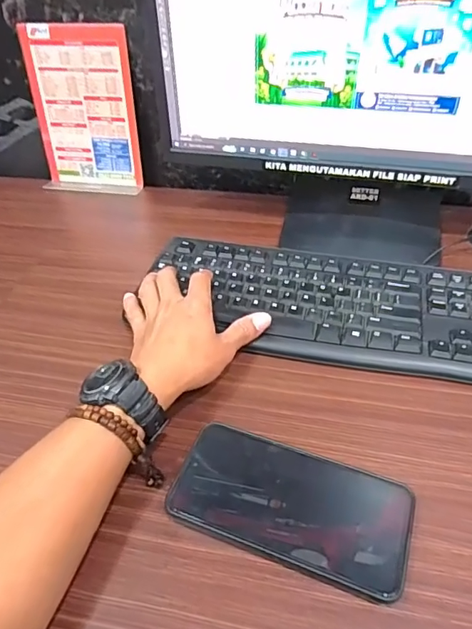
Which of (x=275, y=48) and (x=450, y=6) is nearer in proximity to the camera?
(x=450, y=6)

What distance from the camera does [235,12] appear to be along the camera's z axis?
48.0cm

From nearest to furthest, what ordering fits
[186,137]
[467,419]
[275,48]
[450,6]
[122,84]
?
[467,419] → [450,6] → [275,48] → [186,137] → [122,84]

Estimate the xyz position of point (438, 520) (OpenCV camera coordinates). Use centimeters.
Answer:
(14.0, 14.3, 32.7)

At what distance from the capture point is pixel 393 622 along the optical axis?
282 mm

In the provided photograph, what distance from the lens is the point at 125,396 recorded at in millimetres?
330

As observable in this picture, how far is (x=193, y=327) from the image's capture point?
1.311ft

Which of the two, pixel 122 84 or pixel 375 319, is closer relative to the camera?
pixel 375 319

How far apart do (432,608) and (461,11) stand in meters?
0.484

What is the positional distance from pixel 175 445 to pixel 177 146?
1.232 feet

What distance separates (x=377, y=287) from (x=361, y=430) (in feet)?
0.549

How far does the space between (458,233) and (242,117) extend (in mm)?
299

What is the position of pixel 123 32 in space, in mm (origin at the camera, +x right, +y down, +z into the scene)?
(-145, -364, 611)

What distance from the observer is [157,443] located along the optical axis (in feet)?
1.242

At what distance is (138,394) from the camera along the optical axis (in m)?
0.336

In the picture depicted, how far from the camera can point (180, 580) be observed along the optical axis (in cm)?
30.7

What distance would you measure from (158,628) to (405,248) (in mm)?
451

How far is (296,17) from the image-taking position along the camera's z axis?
0.468 meters

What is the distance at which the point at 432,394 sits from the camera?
0.397m

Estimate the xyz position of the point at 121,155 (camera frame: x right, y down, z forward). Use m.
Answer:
(-0.167, -0.232, 0.693)

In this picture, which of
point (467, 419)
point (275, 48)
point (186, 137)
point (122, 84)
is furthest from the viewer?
point (122, 84)

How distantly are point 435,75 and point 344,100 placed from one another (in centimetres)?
9.1

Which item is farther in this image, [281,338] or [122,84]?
[122,84]
